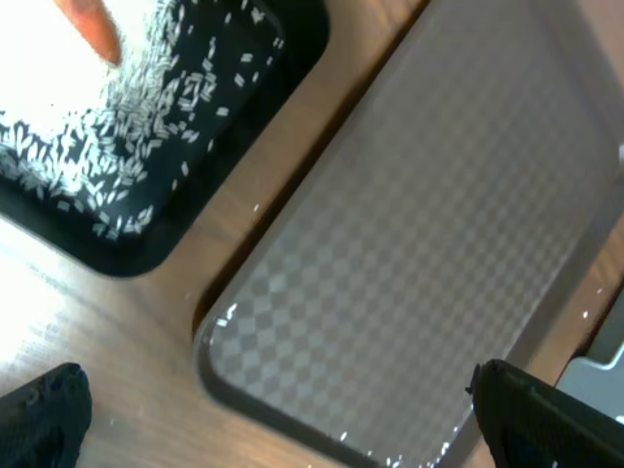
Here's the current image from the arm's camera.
[request] To grab the black tray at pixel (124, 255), do I steer left or right?
[reply] The side of the gripper that the black tray is on is the left.
[request] Camera-to-black tray range?
[reply] The distance between the camera and the black tray comes out to 23.8 cm.
